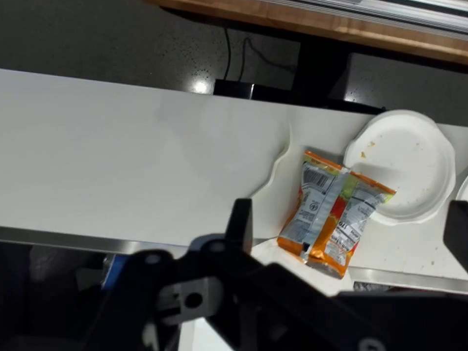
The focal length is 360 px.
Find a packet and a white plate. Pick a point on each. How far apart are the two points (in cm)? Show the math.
Packet: pixel (342, 197), depth ~ 42.7 cm
White plate: pixel (401, 151), depth ~ 48.1 cm
Difference across the image ~ 10.5 cm
Depth difference = 48.1 - 42.7 = 5.4 cm
Straight-line distance = sqrt(difference across the image**2 + depth difference**2) = sqrt(10.5**2 + 5.4**2) = 11.8 cm
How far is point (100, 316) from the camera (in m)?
0.086
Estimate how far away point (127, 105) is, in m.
0.475
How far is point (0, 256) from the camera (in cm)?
48.5
